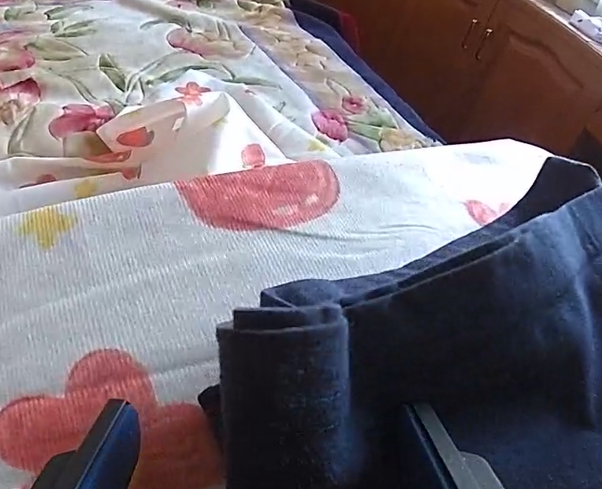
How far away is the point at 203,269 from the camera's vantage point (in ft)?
0.553

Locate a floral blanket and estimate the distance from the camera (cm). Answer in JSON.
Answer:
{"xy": [25, 59], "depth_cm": 68.1}

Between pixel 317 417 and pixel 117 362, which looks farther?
pixel 117 362

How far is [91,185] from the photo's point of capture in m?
0.479

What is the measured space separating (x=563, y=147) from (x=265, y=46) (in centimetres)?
77.4

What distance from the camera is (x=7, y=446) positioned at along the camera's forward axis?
0.108 meters

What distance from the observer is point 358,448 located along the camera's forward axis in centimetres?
11.0

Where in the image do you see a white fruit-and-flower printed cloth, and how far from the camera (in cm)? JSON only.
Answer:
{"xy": [89, 264], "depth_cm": 15.6}

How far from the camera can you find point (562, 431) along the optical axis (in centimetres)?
12.1

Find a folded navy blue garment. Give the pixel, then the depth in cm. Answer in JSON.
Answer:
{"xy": [499, 327], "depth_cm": 12.1}

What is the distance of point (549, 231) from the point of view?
0.138m

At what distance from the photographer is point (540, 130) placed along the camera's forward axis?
1144 mm

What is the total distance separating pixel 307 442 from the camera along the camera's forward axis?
0.335 feet

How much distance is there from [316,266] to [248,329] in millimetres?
84

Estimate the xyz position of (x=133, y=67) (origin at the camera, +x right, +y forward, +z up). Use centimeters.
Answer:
(-27.1, 73.9, 30.0)

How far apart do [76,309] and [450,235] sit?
0.163 m

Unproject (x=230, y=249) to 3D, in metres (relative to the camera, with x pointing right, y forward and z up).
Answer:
(-0.026, 0.178, -0.002)

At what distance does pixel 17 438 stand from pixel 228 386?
0.066m

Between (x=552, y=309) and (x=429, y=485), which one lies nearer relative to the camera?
(x=429, y=485)

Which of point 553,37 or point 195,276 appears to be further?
point 553,37
